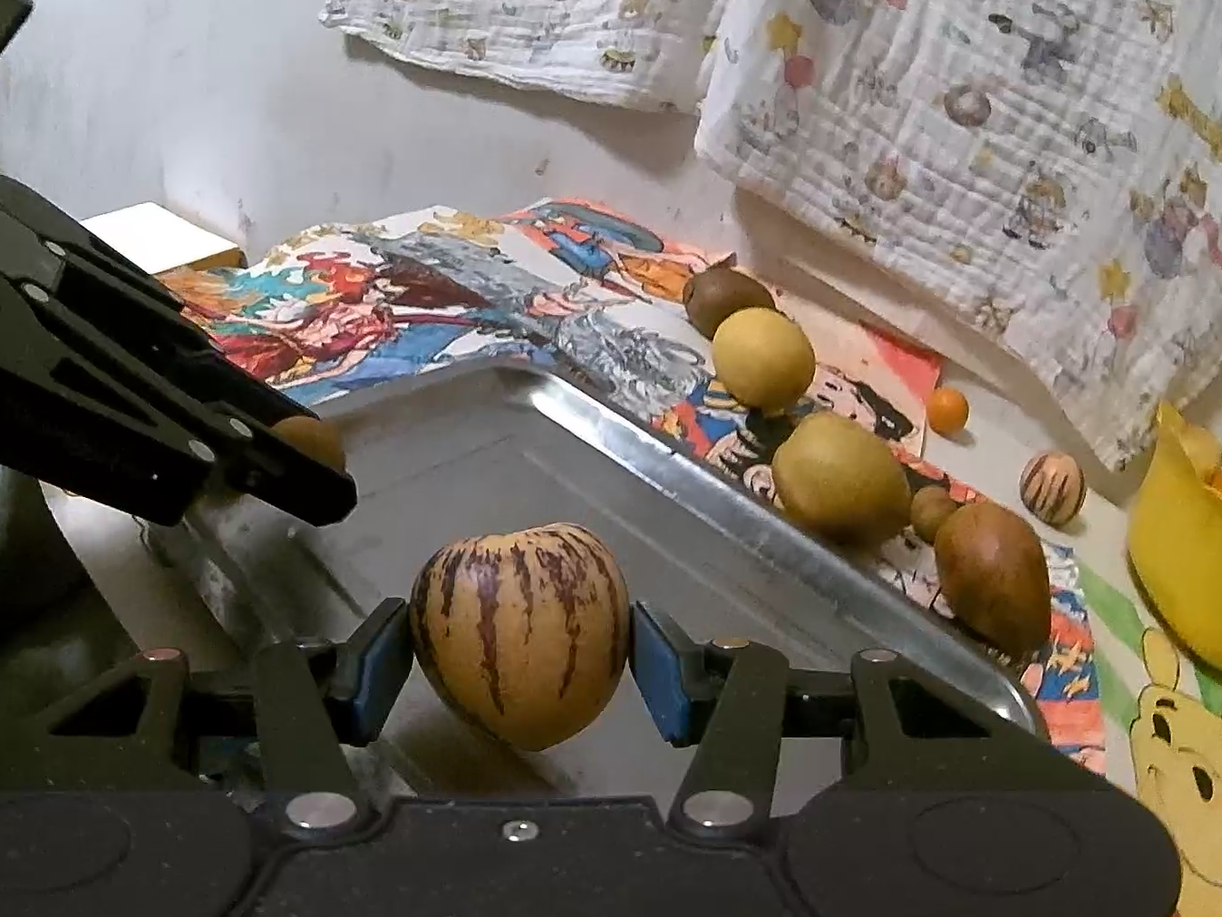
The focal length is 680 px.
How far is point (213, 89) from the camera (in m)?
0.911
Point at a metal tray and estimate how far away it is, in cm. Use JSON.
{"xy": [500, 445], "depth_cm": 29.1}
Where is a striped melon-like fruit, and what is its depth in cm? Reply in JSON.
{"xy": [520, 621], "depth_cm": 12.0}
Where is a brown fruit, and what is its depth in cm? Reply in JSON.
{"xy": [989, 552], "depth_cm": 23.9}
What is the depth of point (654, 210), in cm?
58.3
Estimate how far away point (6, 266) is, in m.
0.121
